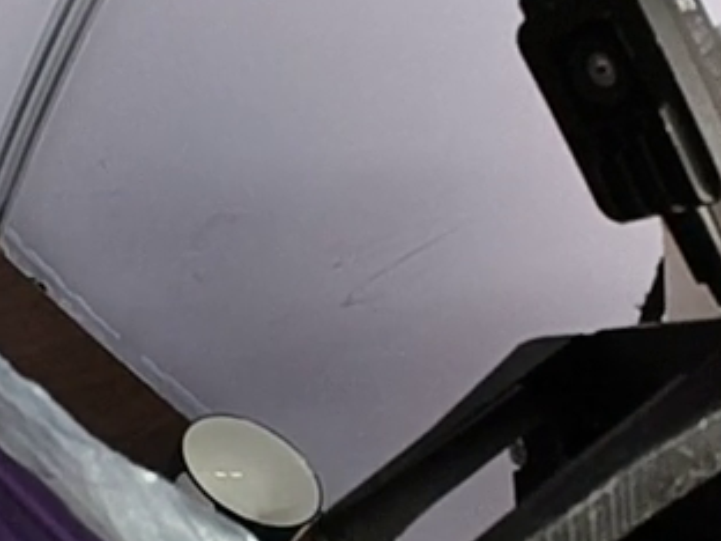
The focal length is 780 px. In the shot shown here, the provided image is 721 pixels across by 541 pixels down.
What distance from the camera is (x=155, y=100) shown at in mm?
700

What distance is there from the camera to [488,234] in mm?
609

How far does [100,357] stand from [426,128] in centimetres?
34.3

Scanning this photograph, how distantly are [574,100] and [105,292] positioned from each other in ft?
2.189

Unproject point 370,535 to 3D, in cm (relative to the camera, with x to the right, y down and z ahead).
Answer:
(0.2, 4.7, 13.2)

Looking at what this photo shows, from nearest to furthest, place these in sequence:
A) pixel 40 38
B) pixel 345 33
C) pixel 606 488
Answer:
1. pixel 606 488
2. pixel 345 33
3. pixel 40 38

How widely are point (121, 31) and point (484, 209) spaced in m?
0.386

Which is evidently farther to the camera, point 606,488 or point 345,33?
point 345,33

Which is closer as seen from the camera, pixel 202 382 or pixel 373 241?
pixel 373 241

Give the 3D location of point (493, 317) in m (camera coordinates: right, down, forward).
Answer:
(0.107, 0.038, 0.617)

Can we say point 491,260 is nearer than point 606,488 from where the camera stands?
No

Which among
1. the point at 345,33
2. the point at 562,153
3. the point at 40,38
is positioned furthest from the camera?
the point at 40,38

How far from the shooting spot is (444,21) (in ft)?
1.963

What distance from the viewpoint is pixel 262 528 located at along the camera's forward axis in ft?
1.625

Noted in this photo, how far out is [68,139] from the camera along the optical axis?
2.431ft

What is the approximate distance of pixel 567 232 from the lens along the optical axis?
58.8 centimetres

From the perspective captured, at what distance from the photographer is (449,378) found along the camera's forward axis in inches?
25.01

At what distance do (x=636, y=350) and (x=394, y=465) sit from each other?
0.183 ft

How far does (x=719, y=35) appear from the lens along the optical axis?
0.136 m

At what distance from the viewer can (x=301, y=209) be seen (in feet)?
2.175

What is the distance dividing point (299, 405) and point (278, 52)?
31.1cm

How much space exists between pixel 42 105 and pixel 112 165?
103mm

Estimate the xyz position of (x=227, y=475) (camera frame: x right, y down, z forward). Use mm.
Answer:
(-98, 148, 550)
